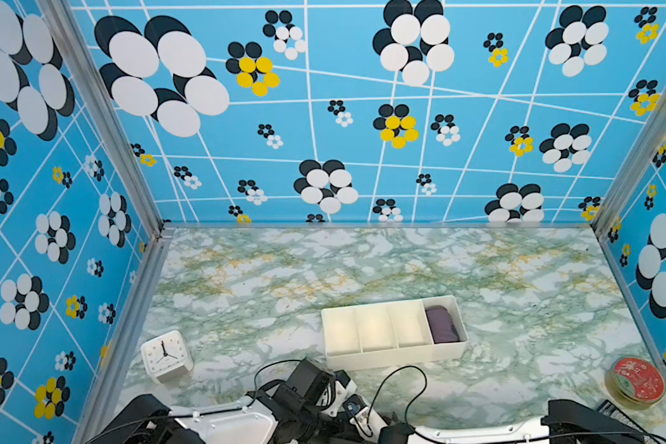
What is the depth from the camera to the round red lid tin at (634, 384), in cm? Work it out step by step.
Actual size: about 10.2 cm
Edges: (616, 401), (651, 366)
Apparent size = sqrt((651 - 616)^2 + (401 - 366)^2) = 49 px
Focal length: about 470 px
Depth = focal length * actual size / apparent size = 470 * 10.2 / 49 = 97.8 cm
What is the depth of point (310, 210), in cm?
125.2
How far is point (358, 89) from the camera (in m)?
0.976
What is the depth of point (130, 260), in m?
1.162
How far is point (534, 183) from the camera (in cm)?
116.5
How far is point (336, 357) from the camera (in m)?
0.929
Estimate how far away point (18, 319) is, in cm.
76.9
